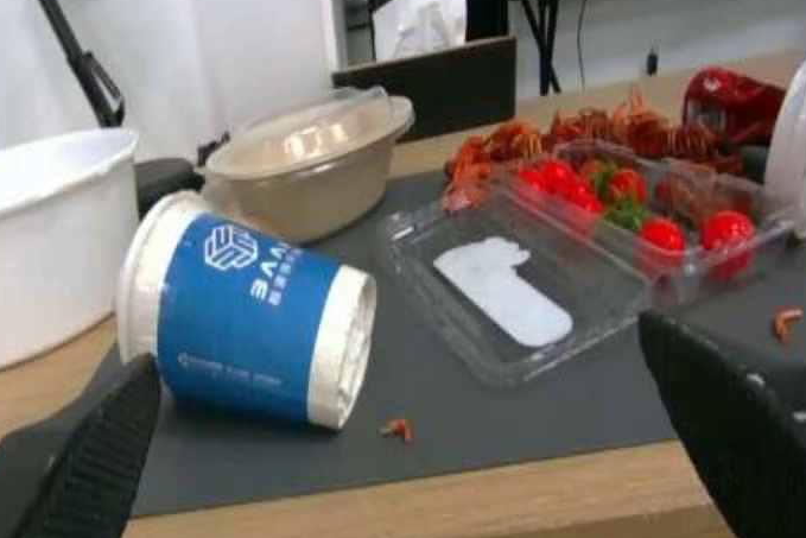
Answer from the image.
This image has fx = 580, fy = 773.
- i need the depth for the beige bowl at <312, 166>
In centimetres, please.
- approximately 44.8 centimetres
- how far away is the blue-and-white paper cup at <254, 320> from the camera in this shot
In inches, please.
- approximately 11.1 inches
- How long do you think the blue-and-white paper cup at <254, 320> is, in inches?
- approximately 5.1 inches
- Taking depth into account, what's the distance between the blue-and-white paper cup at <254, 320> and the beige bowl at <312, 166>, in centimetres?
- approximately 18.8 centimetres
